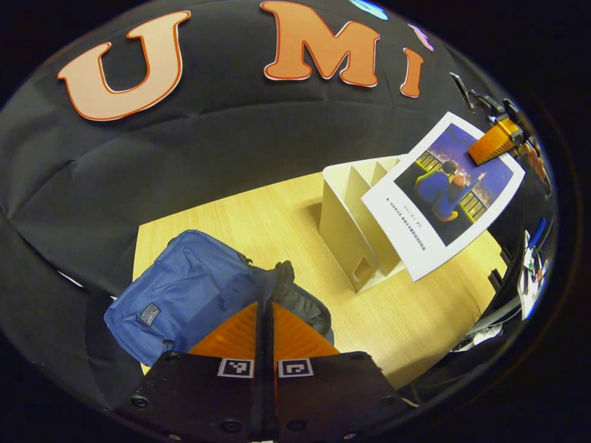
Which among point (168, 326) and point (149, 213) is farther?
point (149, 213)

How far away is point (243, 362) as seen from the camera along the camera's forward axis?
6.0 centimetres

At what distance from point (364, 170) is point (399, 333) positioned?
0.421 meters

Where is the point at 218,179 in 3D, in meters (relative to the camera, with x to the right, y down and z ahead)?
(-0.223, -0.143, 0.539)

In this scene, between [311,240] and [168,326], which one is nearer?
[168,326]

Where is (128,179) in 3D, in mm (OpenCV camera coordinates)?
(-434, -136, 371)

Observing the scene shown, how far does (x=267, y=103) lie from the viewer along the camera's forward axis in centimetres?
40.5

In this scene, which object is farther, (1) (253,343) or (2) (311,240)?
(2) (311,240)

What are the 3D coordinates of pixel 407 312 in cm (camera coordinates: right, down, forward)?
(26.5, 22.1, 34.5)

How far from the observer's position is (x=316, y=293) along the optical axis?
391mm

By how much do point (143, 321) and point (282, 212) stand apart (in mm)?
474

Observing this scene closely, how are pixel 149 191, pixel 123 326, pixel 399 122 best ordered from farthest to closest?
pixel 399 122 > pixel 149 191 > pixel 123 326

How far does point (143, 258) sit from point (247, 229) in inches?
12.90

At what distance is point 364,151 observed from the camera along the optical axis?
0.729 m

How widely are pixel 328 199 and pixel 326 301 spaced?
24.2cm

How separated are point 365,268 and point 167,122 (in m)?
0.545

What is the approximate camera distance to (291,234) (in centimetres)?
51.8

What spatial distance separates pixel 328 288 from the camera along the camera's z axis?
1.317 feet

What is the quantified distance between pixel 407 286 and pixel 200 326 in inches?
17.66

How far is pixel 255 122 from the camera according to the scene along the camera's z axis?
17.38 inches

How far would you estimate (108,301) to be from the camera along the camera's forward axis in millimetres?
375

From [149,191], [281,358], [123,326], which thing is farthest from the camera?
[149,191]

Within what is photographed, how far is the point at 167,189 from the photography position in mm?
469
